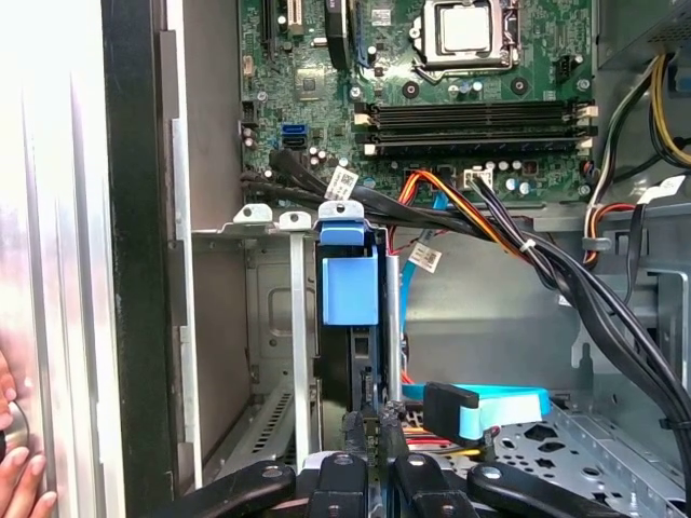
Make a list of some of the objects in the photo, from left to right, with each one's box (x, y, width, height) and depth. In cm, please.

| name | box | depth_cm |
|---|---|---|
| green motherboard | [241, 0, 352, 202] | 30.1 |
| black cable bundle | [595, 78, 56, 125] | 28.9 |

